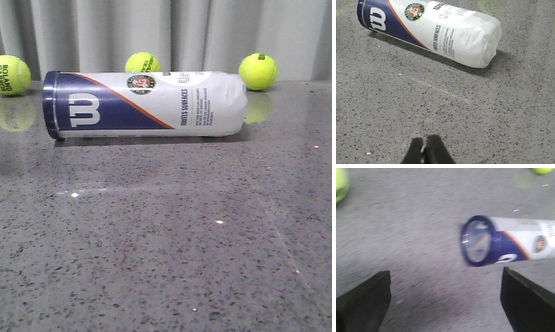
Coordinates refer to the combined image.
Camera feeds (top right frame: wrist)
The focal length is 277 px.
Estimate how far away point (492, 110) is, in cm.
33.9
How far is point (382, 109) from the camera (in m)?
0.340
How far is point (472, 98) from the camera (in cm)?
35.4
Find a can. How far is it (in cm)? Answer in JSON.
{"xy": [430, 25], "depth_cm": 37.7}
